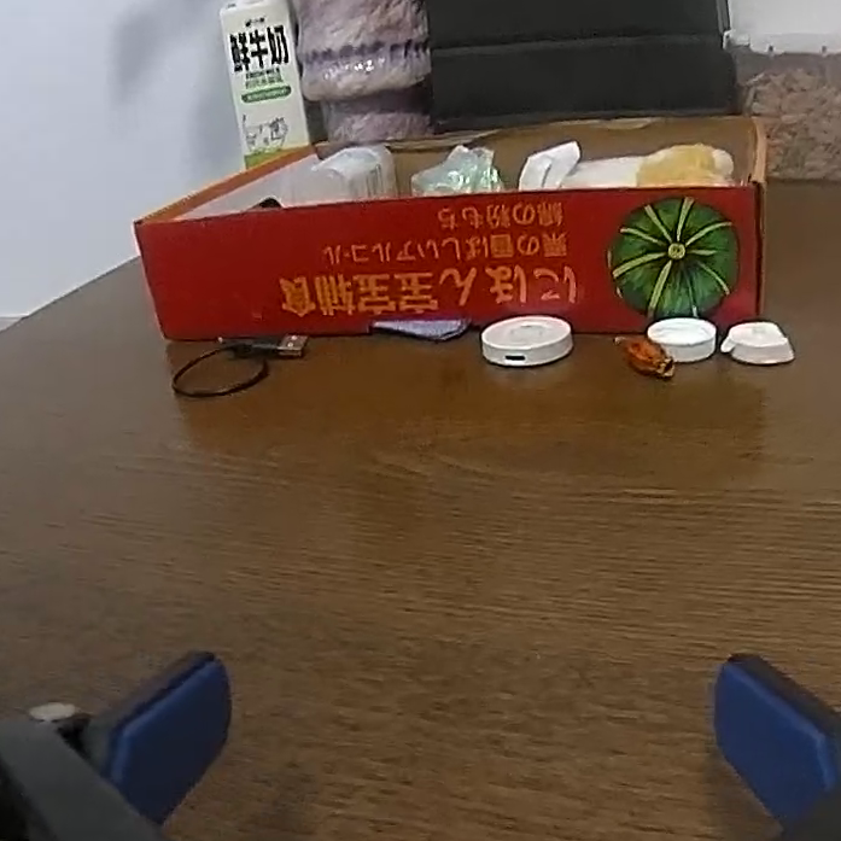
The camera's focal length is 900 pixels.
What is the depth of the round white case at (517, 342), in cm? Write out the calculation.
Physical span ≈ 4.1 cm
Edge pixels: (480, 342), (572, 342)
Apparent span = 572 - 480 = 92 px
Distance = focal length × physical span / apparent span = 900 × 4.1 / 92 = 40.1 cm
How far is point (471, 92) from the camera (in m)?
0.739
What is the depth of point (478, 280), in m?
0.420
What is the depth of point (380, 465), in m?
0.334
